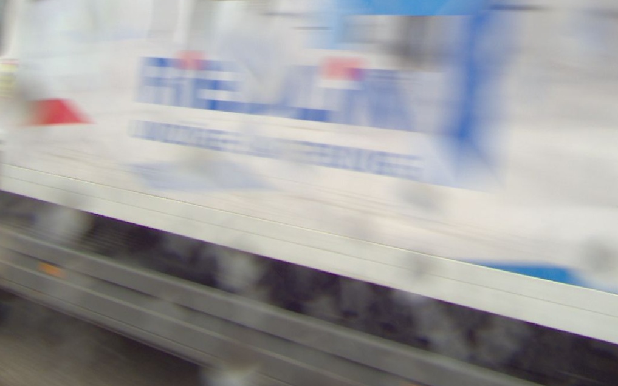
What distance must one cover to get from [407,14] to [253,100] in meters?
0.78

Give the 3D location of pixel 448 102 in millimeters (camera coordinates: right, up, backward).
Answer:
(519, 318, -2164)

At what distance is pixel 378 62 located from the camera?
2.31 m

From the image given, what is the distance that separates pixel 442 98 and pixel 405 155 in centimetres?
25

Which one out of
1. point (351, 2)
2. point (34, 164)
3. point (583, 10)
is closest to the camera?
point (583, 10)

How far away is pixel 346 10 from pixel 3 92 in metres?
2.55

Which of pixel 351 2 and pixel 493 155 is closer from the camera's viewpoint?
pixel 493 155

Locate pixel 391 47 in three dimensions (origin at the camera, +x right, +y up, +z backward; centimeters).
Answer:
(33, 55, -229)

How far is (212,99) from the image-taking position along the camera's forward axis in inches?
108

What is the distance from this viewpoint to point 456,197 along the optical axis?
213 cm

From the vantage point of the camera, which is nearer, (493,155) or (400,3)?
(493,155)

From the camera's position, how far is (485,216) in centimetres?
207

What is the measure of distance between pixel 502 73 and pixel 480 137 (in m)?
0.23

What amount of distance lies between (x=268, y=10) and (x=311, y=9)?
0.66 feet

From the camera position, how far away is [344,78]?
239 centimetres

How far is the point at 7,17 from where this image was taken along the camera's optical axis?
3894 mm

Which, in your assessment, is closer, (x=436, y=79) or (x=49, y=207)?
(x=436, y=79)

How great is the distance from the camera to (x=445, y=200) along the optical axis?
2156 millimetres

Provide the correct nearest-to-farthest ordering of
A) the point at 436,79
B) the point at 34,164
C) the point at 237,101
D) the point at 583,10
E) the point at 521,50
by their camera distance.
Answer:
the point at 583,10 < the point at 521,50 < the point at 436,79 < the point at 237,101 < the point at 34,164

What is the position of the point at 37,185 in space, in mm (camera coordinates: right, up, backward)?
(-1464, 45, -3379)

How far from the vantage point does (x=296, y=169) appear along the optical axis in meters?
2.49

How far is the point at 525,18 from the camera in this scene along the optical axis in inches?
79.7

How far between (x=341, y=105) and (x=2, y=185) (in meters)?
2.23
